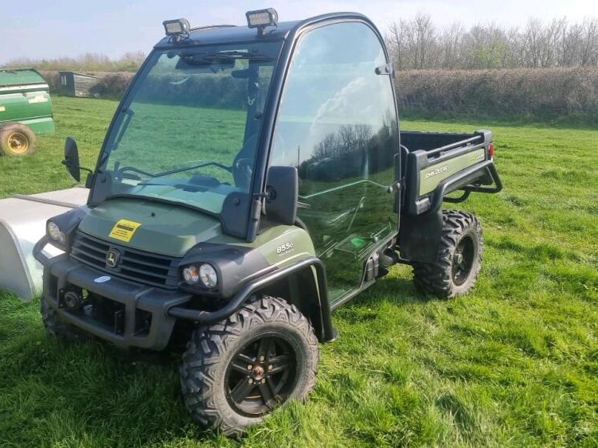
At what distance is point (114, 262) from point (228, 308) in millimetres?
714

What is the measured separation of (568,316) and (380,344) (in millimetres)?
1587

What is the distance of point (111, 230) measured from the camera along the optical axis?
2802 millimetres

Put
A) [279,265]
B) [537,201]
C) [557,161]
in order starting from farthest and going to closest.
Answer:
[557,161]
[537,201]
[279,265]

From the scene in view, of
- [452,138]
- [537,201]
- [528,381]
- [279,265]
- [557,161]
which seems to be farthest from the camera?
[557,161]

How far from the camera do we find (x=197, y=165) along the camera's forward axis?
2.93 metres

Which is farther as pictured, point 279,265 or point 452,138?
point 452,138

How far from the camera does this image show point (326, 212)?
317 cm

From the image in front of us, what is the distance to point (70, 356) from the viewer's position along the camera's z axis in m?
3.34

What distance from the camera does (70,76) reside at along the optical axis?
102ft

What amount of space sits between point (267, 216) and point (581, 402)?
6.86ft

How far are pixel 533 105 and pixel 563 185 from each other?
47.2 ft

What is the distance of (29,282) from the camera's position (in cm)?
420

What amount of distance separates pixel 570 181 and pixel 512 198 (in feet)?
5.69

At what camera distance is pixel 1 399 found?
9.94ft

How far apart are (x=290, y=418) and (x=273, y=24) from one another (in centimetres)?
206

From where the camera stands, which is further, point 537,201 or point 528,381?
point 537,201

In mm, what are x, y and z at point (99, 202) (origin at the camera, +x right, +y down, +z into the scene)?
(-1188, -128, 3226)

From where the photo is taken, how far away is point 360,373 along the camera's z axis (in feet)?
11.0

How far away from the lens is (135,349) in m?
2.72

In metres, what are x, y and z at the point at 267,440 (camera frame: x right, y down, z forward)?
(-0.15, 1.06, 2.65)

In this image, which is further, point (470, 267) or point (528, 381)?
point (470, 267)

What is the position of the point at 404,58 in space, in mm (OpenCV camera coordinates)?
(6664, -10420, 33928)
